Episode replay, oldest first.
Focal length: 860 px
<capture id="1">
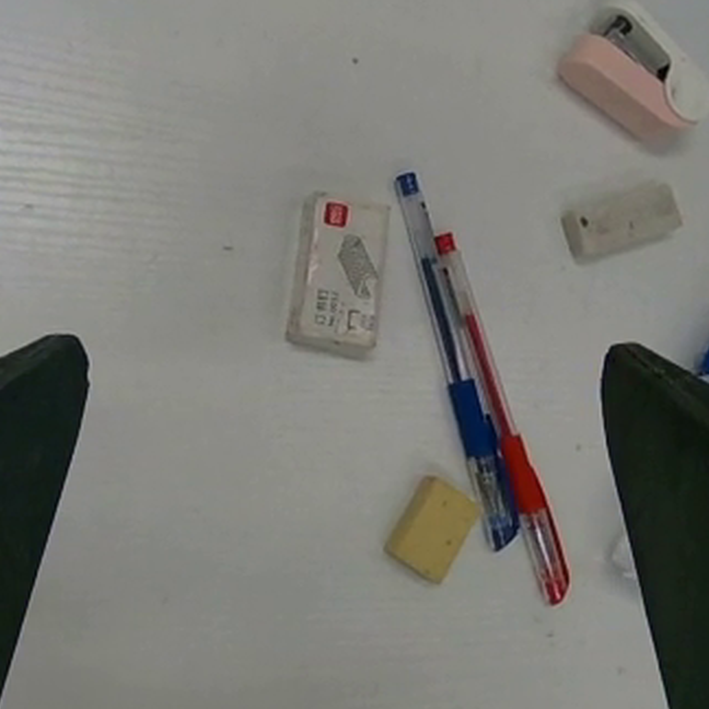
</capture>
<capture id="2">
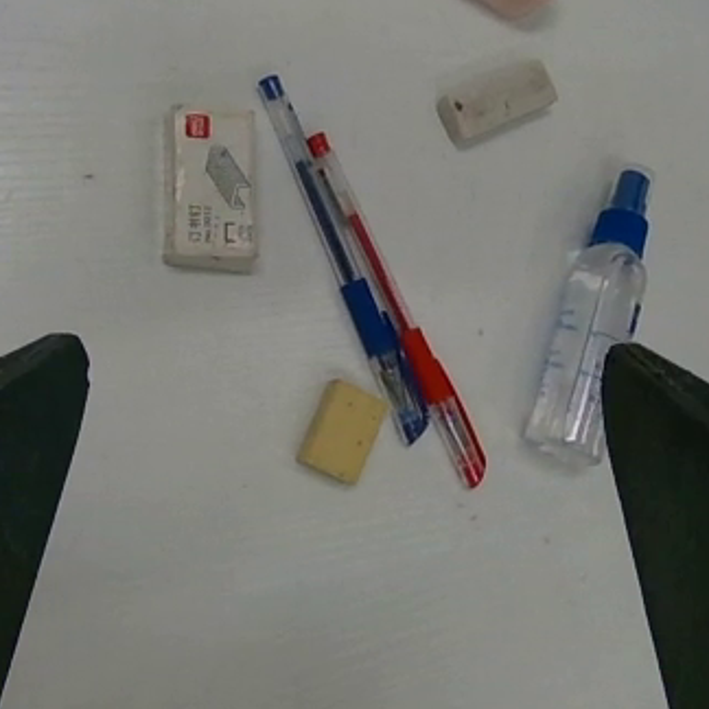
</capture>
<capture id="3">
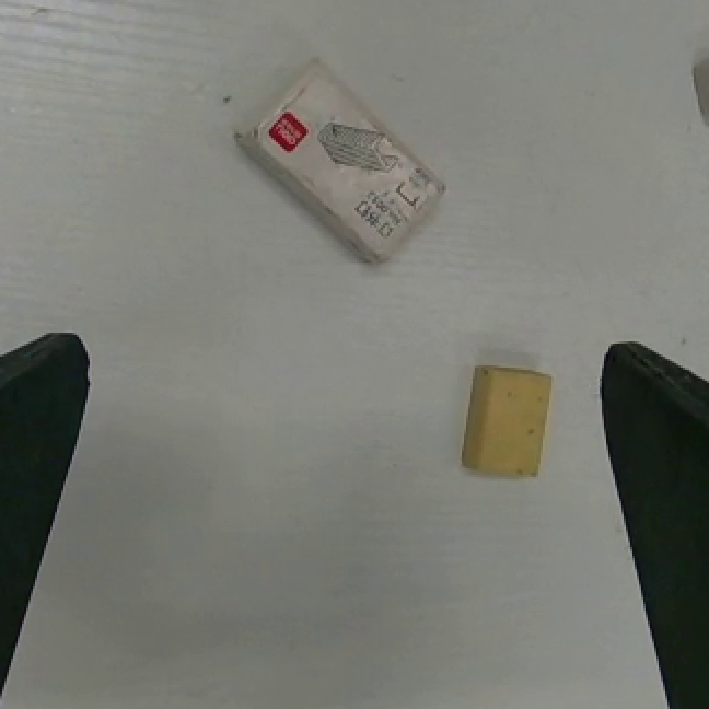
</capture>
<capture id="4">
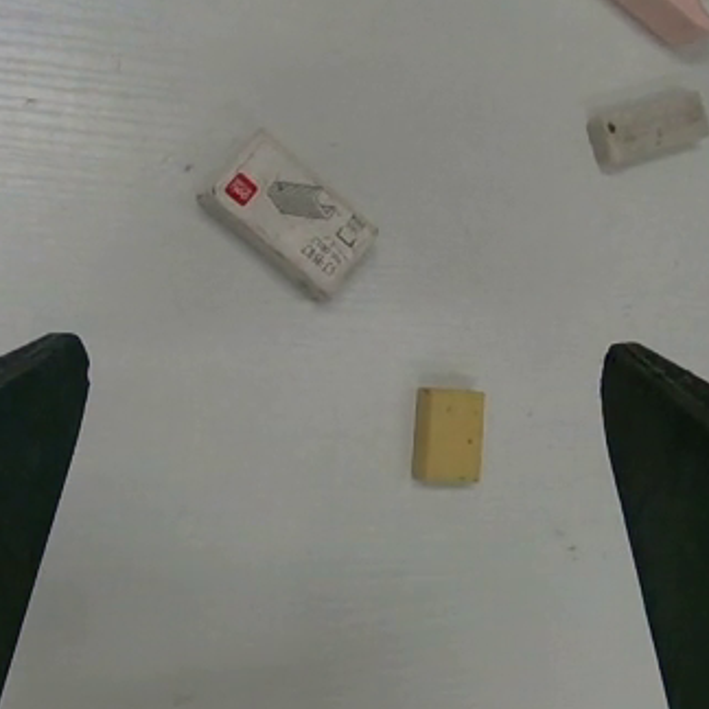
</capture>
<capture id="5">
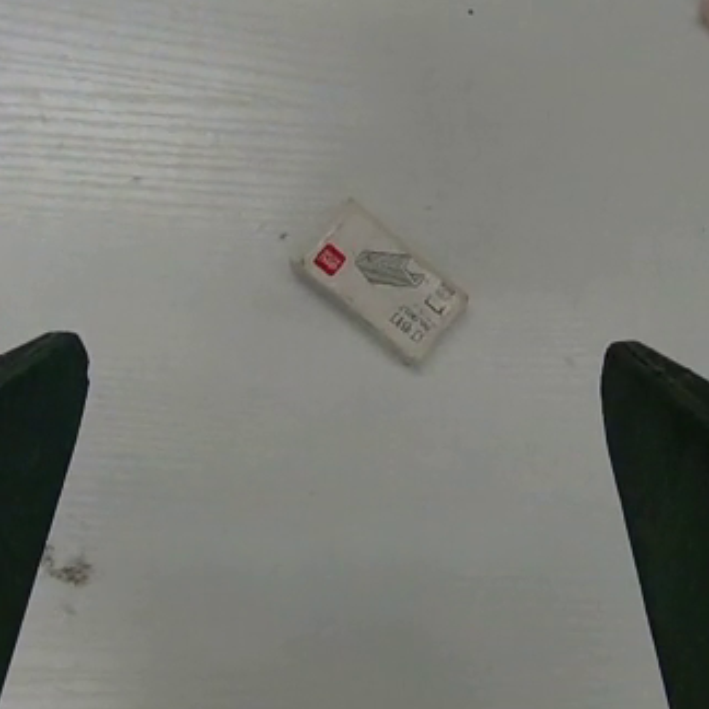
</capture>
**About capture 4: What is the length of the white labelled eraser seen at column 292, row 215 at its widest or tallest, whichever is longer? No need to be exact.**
2 inches.

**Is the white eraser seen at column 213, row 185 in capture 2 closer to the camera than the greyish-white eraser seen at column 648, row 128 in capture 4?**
Yes.

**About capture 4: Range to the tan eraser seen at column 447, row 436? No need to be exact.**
12 inches.

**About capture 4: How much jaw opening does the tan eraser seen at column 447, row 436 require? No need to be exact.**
1 inch.

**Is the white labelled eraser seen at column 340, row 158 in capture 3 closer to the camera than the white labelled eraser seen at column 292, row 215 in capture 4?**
Yes.

